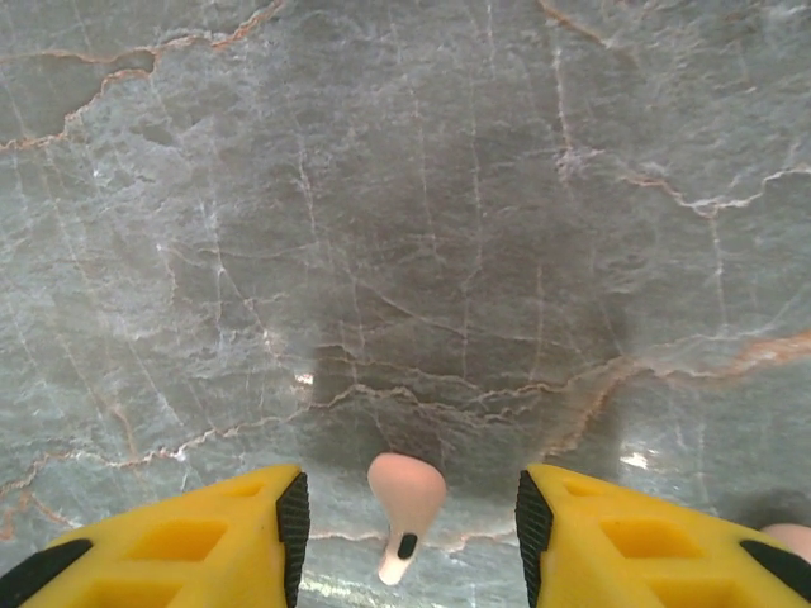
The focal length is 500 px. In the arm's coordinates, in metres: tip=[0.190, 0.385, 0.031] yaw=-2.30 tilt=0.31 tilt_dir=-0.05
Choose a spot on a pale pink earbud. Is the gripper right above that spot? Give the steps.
Pale pink earbud: pixel (406, 492)
Where the gripper would land: (424, 453)
Offset right in the image ≈ -0.003 m
Offset up in the image ≈ -0.007 m
Image right, in the arm's axes = (cos(yaw), sin(yaw)) = (cos(-2.30), sin(-2.30)) = (-0.666, -0.746)
Image up, in the arm's axes = (-sin(yaw), cos(yaw)) = (0.746, -0.666)
Move = offset right · image right + offset up · image up = -0.003 · (-0.666, -0.746) + (-0.007) · (0.746, -0.666) = (-0.003, 0.007) m
Goal = tip + move = (0.190, 0.385) + (-0.003, 0.007) = (0.187, 0.392) m
Distance to move = √((-0.003)² + 0.007²) = 0.008 m
Lined up (within 0.02 m)? 0.008 < 0.02, so yes
